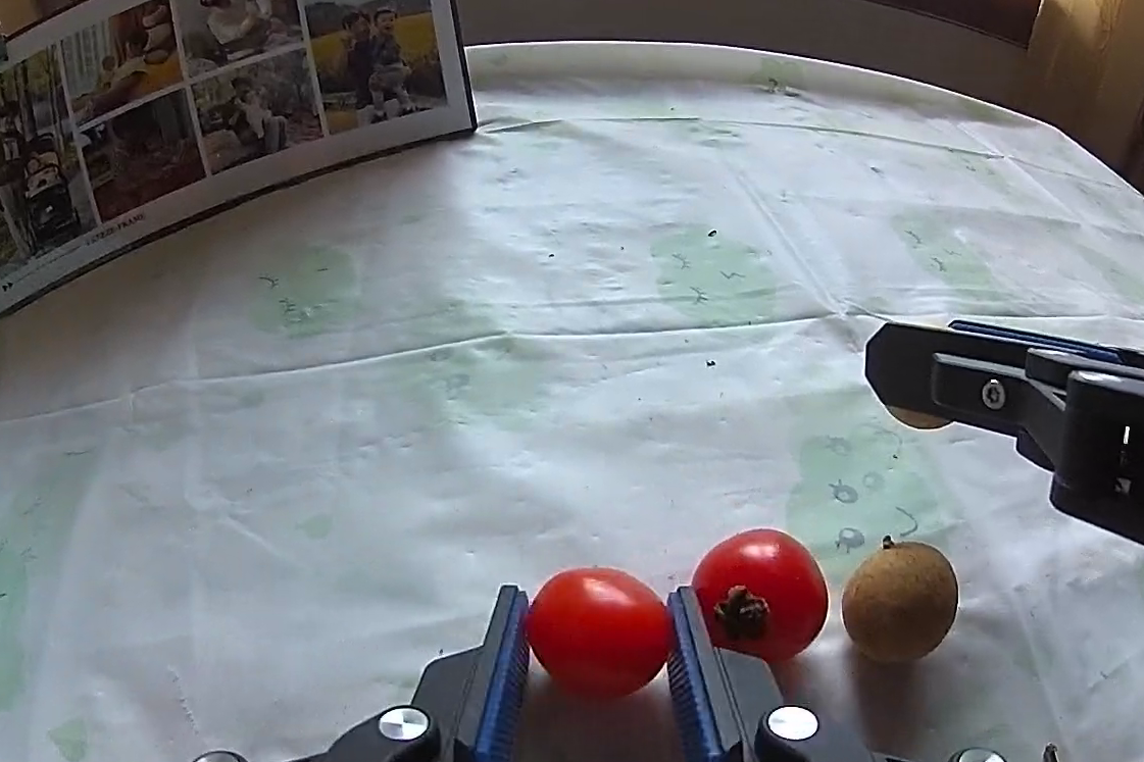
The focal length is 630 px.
[INFO] deeper of the clipped photo board and the red tomato @ (596, 626): the clipped photo board
[INFO] the red tomato @ (596, 626) width (real): 1.0 inches
